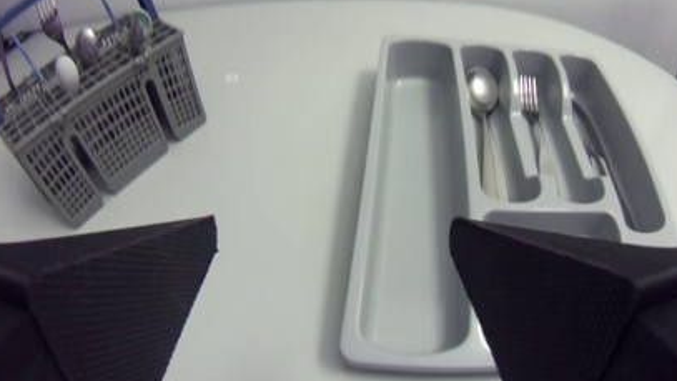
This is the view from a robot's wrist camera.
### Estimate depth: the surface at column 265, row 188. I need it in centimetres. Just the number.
36.3

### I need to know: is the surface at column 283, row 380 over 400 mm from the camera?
no

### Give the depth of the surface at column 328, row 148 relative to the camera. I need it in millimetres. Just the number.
392

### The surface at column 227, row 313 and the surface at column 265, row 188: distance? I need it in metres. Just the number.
0.131

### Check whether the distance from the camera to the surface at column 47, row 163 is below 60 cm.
yes

